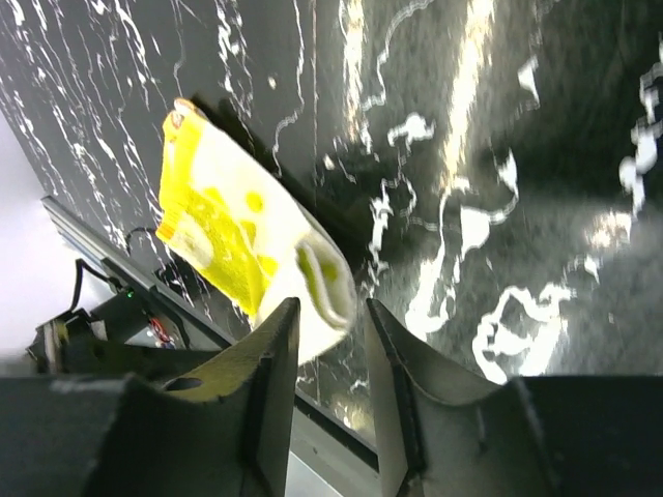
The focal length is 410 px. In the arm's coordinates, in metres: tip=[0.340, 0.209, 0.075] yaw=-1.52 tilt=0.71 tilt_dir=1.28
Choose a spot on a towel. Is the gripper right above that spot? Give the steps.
Towel: at (233, 223)
Spot straight below the gripper: (421, 226)
Gap right in the picture ≈ -0.135 m
Gap up in the picture ≈ -0.046 m
Picture right, in the arm's axes = (cos(yaw), sin(yaw)) = (cos(-1.52), sin(-1.52)) = (0.051, -0.999)
Picture up, in the arm's axes = (-sin(yaw), cos(yaw)) = (0.999, 0.051)
Move = gap right · picture right + gap up · picture up = -0.135 · (0.051, -0.999) + (-0.046) · (0.999, 0.051) = (-0.053, 0.133) m
Goal = tip + move = (0.340, 0.209) + (-0.053, 0.133) = (0.287, 0.342) m
Length of the move = √((-0.053)² + 0.133²) = 0.143 m
Lined up (within 0.02 m)? 0.143 ≥ 0.02, so no
